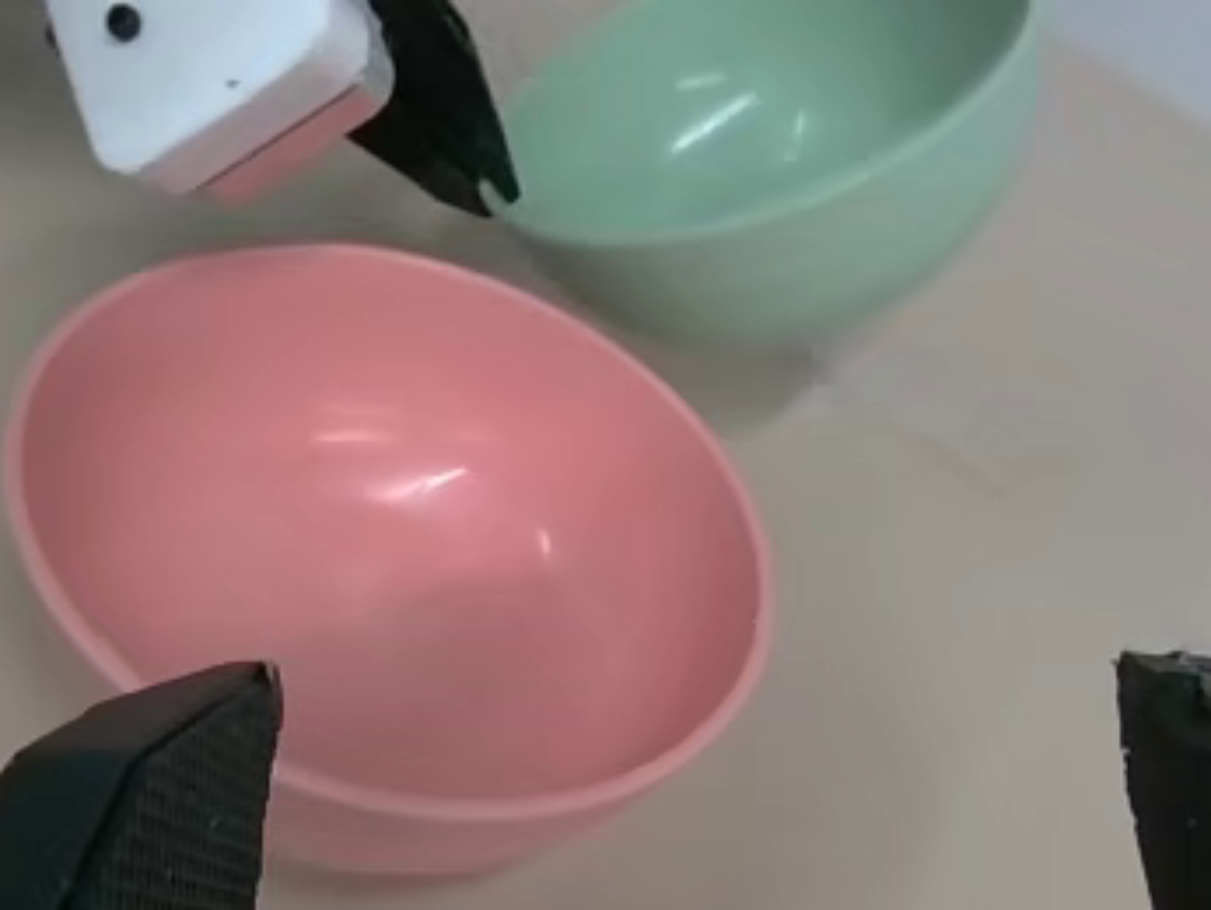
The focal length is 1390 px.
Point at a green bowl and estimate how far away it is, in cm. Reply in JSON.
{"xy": [771, 148], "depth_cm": 37.7}
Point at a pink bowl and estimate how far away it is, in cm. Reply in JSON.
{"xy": [358, 467], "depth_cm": 29.5}
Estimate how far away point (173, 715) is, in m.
0.084
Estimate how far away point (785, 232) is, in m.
0.284
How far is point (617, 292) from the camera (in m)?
0.318
